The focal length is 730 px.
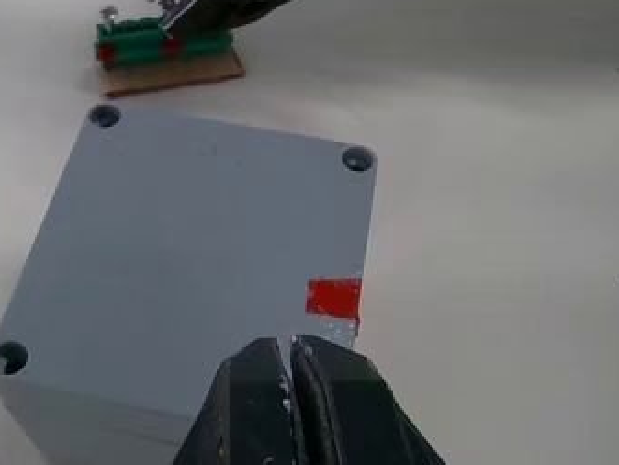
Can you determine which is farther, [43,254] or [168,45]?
[168,45]

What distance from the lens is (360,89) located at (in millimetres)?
263

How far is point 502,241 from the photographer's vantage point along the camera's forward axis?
9.21 inches

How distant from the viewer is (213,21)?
0.231 meters

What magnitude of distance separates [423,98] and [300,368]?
197 millimetres

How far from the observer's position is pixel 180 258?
0.488 ft

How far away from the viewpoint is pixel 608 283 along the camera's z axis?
23.1cm

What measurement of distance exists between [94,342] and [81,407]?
0.041ft

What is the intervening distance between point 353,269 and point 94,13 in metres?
0.176

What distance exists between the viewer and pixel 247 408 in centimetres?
7.0

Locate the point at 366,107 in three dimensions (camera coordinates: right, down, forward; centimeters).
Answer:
(1.9, -4.2, 25.8)

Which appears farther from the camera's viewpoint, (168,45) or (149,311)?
(168,45)

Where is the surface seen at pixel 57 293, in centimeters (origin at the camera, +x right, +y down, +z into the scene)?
(-5.1, 1.2, 14.0)

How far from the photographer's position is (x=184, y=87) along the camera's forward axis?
254 mm

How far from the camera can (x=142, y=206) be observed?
15.5 cm

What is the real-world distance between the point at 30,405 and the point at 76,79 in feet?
0.486

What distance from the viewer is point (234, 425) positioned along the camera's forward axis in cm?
6.7

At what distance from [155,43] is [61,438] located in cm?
14.1

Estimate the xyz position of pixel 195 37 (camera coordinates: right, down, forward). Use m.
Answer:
(-0.038, -0.064, 0.242)
